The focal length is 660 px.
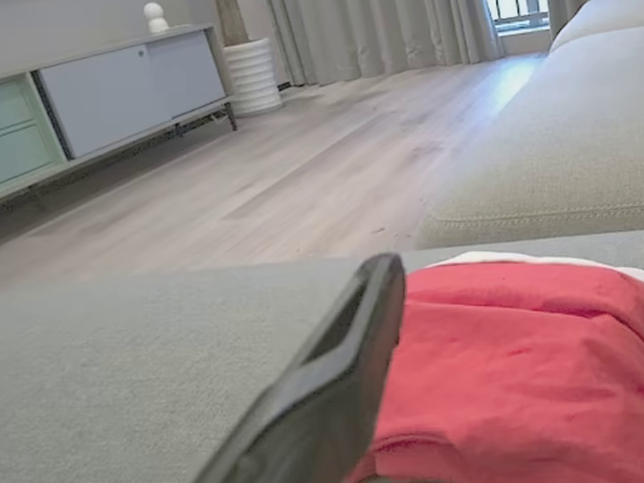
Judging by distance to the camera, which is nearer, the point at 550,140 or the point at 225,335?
the point at 225,335

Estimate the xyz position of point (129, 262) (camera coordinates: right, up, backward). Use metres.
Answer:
(-0.486, -0.054, -1.966)

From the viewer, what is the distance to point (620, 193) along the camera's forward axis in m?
0.601

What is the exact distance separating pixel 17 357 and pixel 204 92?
109.82 inches

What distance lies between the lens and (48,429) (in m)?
0.425

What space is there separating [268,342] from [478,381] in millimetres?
199

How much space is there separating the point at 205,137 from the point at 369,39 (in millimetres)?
1282

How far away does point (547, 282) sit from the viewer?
0.302 m

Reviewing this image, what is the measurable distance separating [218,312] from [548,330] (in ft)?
0.961

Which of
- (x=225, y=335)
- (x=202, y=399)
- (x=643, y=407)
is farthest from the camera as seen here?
(x=225, y=335)

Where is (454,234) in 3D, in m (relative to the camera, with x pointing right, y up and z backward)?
(0.134, 0.007, -0.679)

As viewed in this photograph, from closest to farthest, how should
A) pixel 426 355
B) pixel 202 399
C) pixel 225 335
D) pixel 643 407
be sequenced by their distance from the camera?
pixel 643 407
pixel 426 355
pixel 202 399
pixel 225 335

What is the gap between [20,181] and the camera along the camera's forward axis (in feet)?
8.115

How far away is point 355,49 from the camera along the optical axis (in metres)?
4.115

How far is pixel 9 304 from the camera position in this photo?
27.02 inches

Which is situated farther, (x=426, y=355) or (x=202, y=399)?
(x=202, y=399)

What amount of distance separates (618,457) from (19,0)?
314.3 centimetres

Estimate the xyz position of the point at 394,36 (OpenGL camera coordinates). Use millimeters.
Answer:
(419, 1234, -3964)

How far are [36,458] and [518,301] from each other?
0.268 metres

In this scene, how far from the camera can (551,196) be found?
0.642 meters

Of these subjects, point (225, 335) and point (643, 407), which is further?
point (225, 335)

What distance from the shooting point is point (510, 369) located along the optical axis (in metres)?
0.259

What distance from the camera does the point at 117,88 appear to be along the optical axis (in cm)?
278.7
